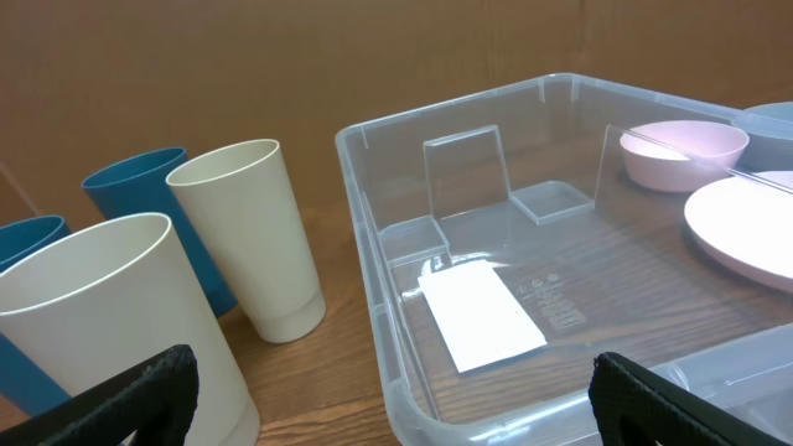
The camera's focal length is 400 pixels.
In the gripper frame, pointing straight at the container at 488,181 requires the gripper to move down.
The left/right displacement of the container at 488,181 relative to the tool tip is 0.11 m to the right.
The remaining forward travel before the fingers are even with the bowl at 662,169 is 0.24 m.
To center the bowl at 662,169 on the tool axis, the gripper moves 0.22 m to the right and 0.03 m down.
